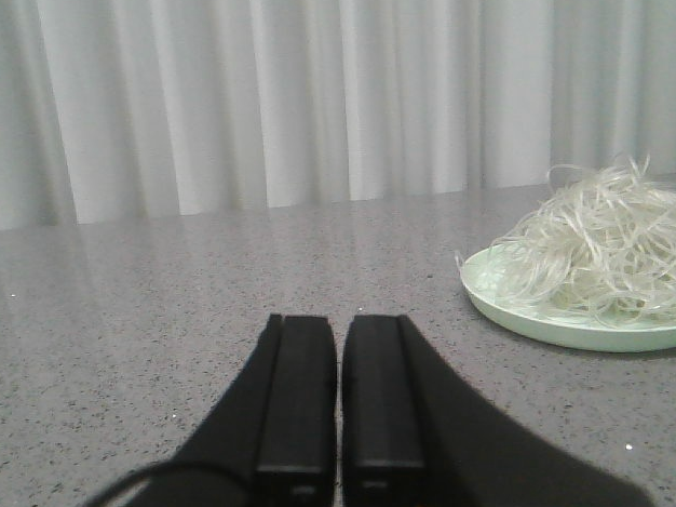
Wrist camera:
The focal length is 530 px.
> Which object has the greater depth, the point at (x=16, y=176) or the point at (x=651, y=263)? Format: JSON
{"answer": "point at (x=16, y=176)"}
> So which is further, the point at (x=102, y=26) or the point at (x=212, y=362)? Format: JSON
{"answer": "point at (x=102, y=26)"}
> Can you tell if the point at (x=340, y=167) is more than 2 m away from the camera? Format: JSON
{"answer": false}
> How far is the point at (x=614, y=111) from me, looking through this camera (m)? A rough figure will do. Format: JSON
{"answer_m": 0.78}
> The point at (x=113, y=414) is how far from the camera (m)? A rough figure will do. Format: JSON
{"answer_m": 0.32}
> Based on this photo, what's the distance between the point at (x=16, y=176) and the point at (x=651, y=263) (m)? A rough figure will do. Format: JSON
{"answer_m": 0.81}
